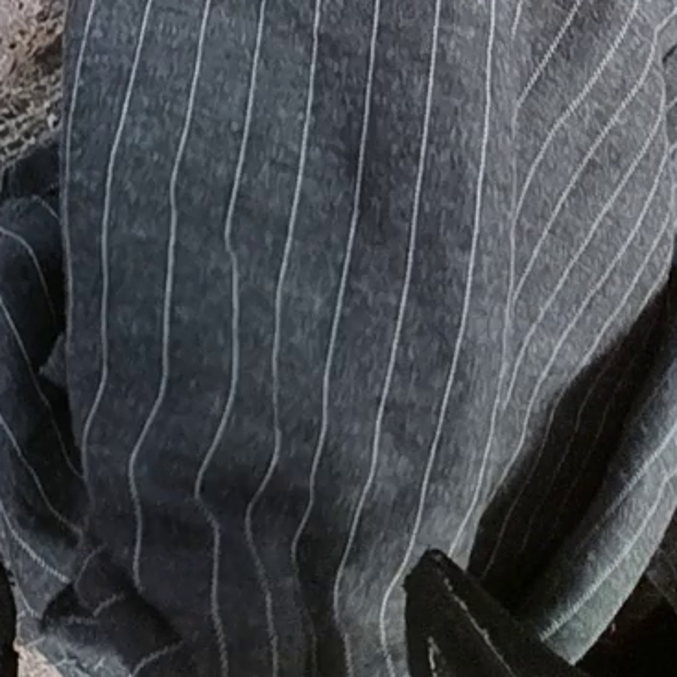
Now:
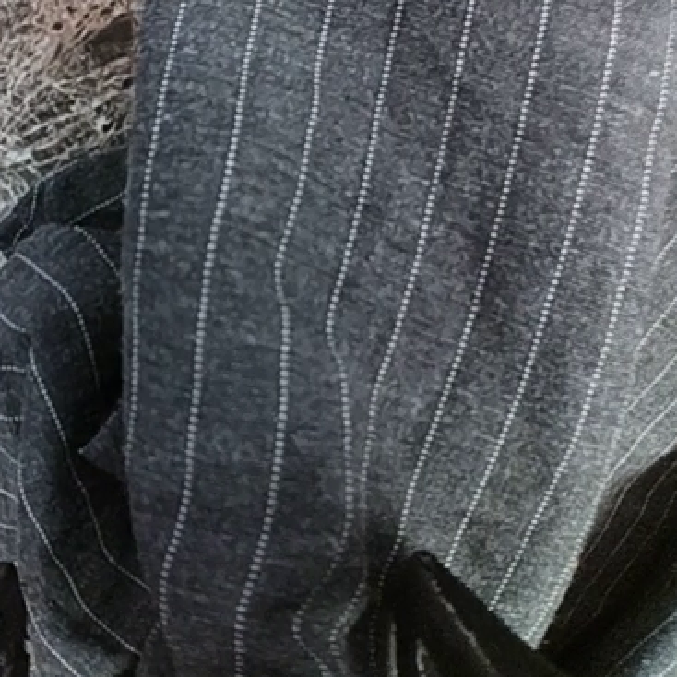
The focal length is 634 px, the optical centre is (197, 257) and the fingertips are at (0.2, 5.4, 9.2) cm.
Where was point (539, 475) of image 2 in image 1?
[440, 352]
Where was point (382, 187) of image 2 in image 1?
[263, 120]
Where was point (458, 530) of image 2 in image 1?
[377, 415]
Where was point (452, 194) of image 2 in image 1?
[324, 122]
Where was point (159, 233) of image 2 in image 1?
[76, 167]
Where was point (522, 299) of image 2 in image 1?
[395, 196]
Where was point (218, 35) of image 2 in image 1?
[119, 20]
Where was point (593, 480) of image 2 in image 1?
[493, 352]
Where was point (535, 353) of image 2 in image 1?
[414, 240]
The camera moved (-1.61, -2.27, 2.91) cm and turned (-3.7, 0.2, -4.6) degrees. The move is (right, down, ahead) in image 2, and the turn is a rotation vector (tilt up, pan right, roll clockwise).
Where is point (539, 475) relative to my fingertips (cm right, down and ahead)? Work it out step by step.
Same point in image 1: (440, 352)
Lens distortion: too large to triangulate
Estimated depth: about 10.0 cm
Right of the camera: about 6.3 cm
Down from the camera: about 4.0 cm
From the fingertips = (right, down, depth) - fingertips = (6.3, 4.0, 10.0) - (0.2, 5.4, 9.2) = (6.1, -1.4, 0.8) cm
Between the fingers? no
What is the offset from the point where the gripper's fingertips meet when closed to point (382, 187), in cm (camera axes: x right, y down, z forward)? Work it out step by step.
Same point in image 1: (263, 120)
Lens distortion: small
Without the rotation = (263, 120) rotated by (3.7, -0.2, 4.6) degrees = (274, 82)
Shift in x = 274 - 382 = -108 px
Pixels from centre = 274 - 197 = 77 px
Depth = (focal length * move right - pixels from centre * move ahead) / shift = (634 * (-1.61) - 77 * 2.91) / (-108) = (-1020.74 - 224.07) / (-108) = -1244.81 / (-108) = 11.5 cm
Right of the camera = (x - centre x) * depth / focal length = (382 - 197) * 11.5 / 634 = 3.4 cm
Down from the camera = (y - centre y) * depth / focal length = (187 - 257) * 11.5 / 634 = -1.3 cm
From the fingertips = (right, down, depth) - fingertips = (3.4, -1.3, 11.5) - (0.2, 5.4, 9.2) = (3.2, -6.7, 2.3) cm
Between the fingers? no
